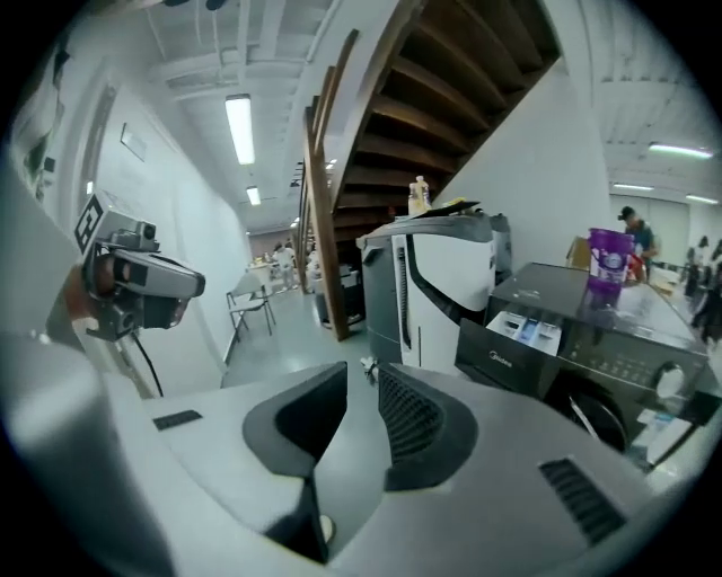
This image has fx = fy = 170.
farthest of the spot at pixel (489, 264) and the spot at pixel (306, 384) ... The spot at pixel (489, 264)
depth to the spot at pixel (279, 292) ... 3.69 meters
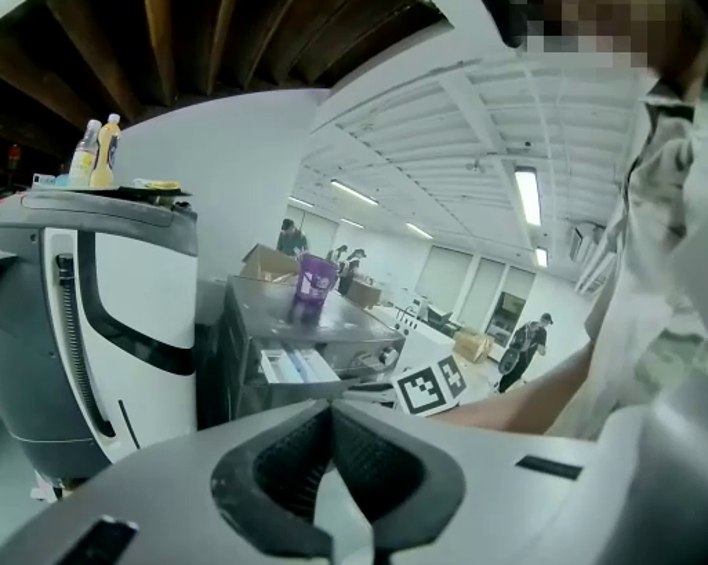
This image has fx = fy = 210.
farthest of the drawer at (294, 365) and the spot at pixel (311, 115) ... The spot at pixel (311, 115)
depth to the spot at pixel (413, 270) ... 6.62 meters
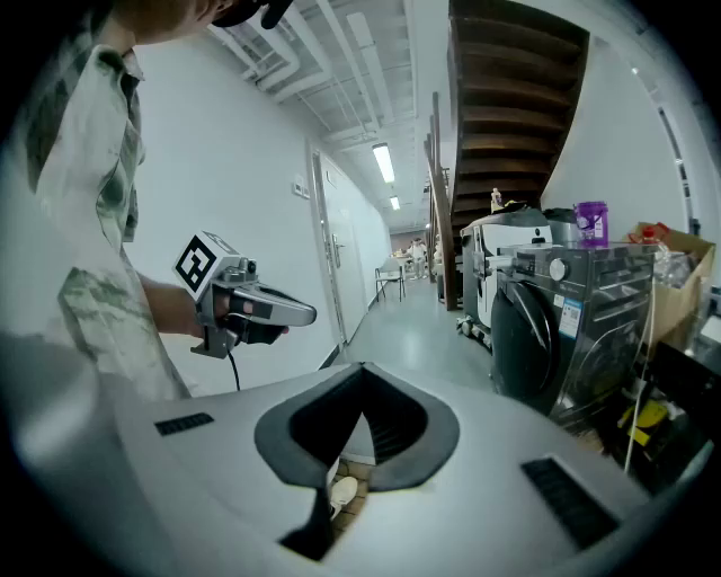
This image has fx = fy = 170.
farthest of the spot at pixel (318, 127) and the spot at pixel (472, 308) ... The spot at pixel (318, 127)
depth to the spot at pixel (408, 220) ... 4.10 meters
